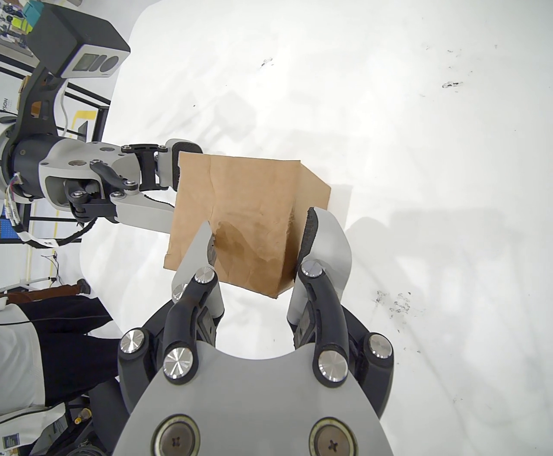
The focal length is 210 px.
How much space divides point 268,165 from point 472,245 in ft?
0.489

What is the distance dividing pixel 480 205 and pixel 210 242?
0.176 meters

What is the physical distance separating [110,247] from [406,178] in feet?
1.547

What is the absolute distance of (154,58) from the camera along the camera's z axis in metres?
0.339

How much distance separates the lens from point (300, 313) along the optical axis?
8.1 cm

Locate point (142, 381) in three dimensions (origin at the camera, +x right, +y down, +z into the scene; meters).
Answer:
(-0.035, 0.048, 0.063)

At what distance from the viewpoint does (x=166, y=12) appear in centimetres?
32.8

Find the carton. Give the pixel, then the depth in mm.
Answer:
(251, 202), 107 mm

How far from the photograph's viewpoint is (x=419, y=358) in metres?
0.143

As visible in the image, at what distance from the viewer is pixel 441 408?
0.133 meters

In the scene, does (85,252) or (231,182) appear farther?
(85,252)

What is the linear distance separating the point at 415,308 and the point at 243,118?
24.5 cm

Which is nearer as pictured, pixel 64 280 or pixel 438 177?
pixel 438 177

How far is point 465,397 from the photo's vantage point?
0.126 m

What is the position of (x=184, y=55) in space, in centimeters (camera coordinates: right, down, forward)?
(-11.1, -24.5, 29.8)

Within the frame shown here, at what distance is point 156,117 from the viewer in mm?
331

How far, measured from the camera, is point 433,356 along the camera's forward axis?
139mm

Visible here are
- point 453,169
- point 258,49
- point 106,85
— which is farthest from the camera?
point 106,85
